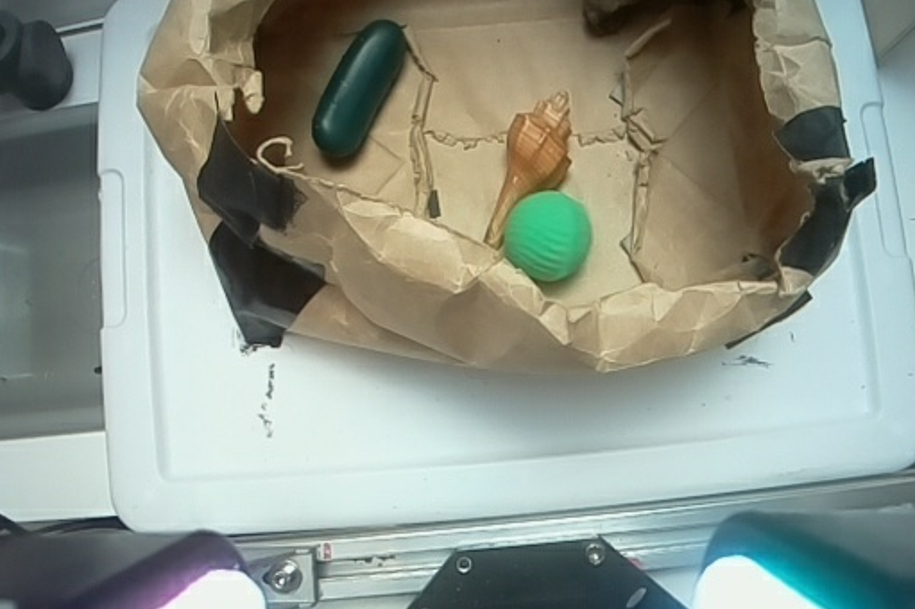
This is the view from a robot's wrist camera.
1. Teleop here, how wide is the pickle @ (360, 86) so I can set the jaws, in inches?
The pickle @ (360, 86): about 1.1 inches.
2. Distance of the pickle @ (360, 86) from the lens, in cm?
I'd estimate 27.3 centimetres.
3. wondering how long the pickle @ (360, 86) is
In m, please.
Around 0.073 metres, longest side.
